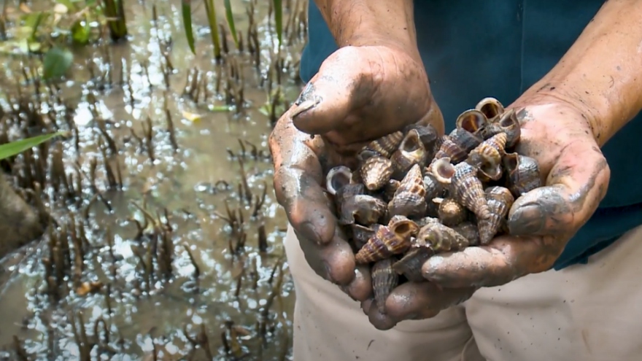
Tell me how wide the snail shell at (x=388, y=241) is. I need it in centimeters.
about 1.7 cm
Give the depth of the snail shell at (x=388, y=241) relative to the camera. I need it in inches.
about 21.1 in
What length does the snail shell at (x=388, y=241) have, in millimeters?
about 36 mm
